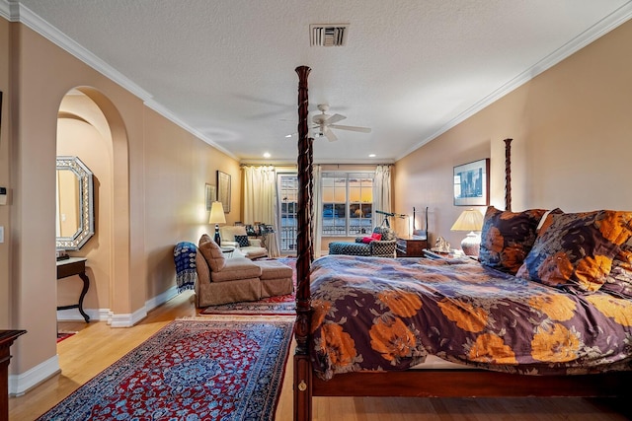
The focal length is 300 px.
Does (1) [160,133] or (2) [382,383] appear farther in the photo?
(1) [160,133]

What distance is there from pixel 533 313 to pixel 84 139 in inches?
172

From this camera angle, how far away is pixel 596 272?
1669 mm

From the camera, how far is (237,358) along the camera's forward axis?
2461 millimetres

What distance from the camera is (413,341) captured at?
1548mm

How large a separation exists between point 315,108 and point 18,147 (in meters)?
2.88

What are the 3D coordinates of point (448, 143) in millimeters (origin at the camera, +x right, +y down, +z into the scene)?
(2055, -1039, 4586)

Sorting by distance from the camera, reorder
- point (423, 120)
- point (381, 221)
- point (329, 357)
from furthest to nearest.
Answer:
point (381, 221)
point (423, 120)
point (329, 357)

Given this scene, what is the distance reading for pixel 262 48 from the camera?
245 cm

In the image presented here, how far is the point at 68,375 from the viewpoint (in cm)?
226

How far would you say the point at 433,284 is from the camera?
1893 millimetres

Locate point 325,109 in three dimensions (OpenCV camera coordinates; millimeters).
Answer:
(121, -1297, 3816)

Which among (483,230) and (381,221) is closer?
(483,230)

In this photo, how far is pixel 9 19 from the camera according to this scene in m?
2.01

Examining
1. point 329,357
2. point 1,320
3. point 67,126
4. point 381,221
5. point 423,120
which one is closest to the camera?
point 329,357

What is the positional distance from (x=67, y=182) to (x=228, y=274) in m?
2.07

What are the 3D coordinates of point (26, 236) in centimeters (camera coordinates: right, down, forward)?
(-203, 18, 208)

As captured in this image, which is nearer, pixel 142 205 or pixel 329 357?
pixel 329 357

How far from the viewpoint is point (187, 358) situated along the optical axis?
2.45 meters

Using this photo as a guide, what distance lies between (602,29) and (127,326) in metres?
4.89

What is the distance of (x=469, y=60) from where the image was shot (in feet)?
8.64

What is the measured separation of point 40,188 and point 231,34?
1.83 metres

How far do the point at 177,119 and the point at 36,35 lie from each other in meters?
2.16
